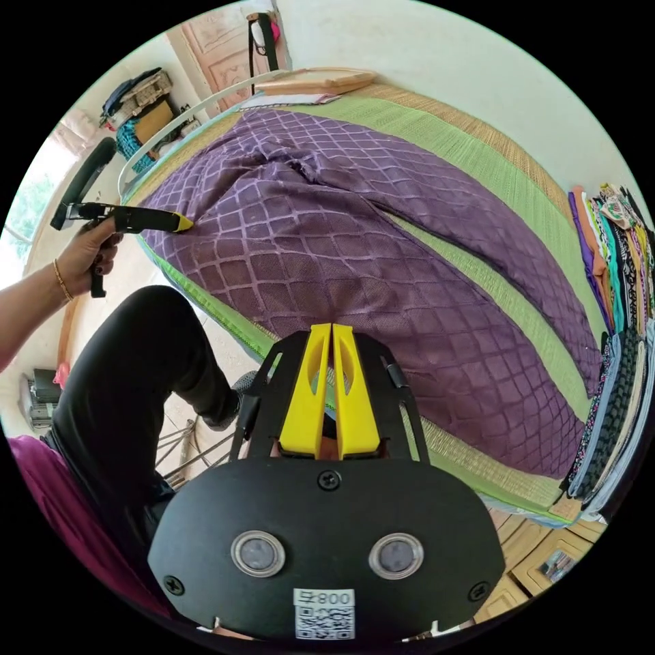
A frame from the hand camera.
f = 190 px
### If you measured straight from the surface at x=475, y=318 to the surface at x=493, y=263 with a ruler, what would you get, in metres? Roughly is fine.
0.11 m

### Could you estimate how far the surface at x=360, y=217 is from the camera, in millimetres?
241 mm

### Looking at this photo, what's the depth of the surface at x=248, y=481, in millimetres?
42 mm

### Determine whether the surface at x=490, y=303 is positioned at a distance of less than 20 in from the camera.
yes

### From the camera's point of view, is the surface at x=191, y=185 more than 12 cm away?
yes

